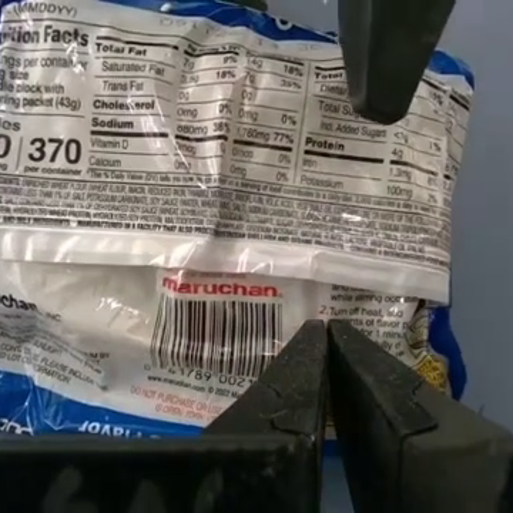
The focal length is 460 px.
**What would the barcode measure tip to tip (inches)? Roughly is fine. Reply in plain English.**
I make the barcode about 1 inch.

